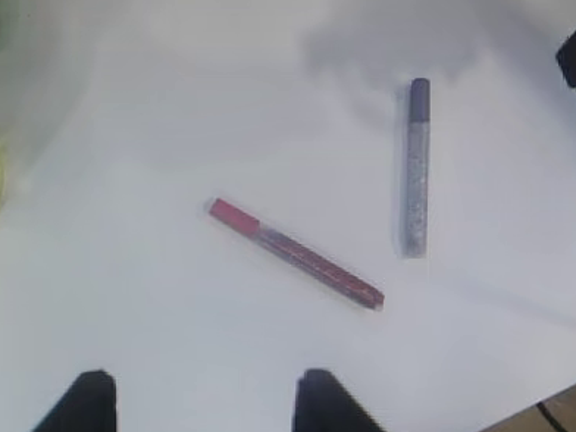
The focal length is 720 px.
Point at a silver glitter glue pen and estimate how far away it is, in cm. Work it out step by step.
Position in the image: (419, 103)
Endpoints: (414, 257), (419, 78)
Span in the image = √((419 − 414)² + (257 − 78)²) = 179 px
Actual span ≈ 12.9 cm
Depth = focal length × actual span ÷ span in the image = 720 × 12.9 ÷ 179 = 51.9 cm
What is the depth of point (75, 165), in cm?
47.7
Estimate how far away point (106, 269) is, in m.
0.465
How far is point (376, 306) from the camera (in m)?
0.482
